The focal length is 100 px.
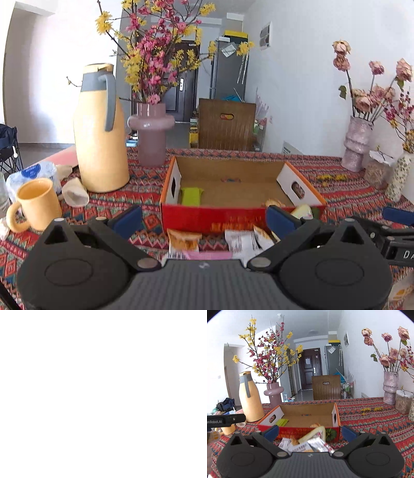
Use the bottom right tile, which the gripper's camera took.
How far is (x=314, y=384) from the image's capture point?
130.1 cm

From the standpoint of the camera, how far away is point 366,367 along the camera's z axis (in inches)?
46.36

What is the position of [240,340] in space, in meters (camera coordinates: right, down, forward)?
(-2.486, -2.218, 2.162)

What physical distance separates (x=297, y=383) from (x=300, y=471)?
4.585 meters

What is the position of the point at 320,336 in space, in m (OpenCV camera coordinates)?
(0.424, -3.056, 3.608)

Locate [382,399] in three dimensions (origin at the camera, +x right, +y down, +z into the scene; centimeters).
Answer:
(60.2, -3.0, 63.9)

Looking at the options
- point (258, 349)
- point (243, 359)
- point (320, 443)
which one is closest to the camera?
point (320, 443)

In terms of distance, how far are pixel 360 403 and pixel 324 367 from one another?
4240 mm

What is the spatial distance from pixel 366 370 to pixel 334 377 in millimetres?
525

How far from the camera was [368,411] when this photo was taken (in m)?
0.487

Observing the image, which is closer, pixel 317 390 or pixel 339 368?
pixel 317 390

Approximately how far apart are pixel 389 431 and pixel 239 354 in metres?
4.334

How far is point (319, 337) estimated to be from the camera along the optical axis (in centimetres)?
363.1

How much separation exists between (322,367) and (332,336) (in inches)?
68.81

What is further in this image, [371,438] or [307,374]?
[307,374]

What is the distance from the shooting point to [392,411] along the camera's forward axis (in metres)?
0.433

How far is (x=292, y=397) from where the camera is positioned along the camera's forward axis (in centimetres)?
351.2

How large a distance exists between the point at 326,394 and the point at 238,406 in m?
3.912

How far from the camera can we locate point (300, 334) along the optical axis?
133.33 inches

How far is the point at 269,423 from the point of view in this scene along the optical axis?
16.65 inches

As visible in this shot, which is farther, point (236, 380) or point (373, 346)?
point (236, 380)

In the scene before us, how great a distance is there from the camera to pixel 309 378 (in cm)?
479.0

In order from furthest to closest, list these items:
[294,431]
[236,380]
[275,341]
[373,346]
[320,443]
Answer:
[236,380], [373,346], [275,341], [294,431], [320,443]
